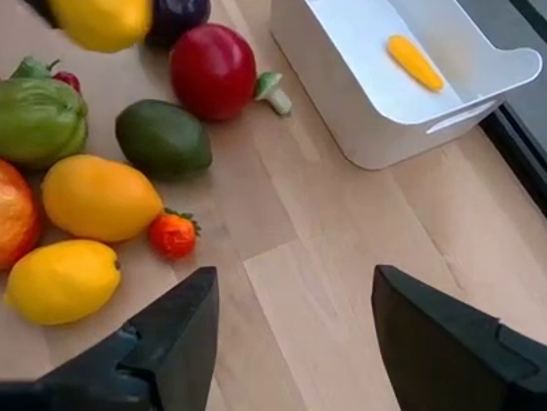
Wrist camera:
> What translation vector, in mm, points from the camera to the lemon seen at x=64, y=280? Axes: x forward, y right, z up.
266, -113, -41
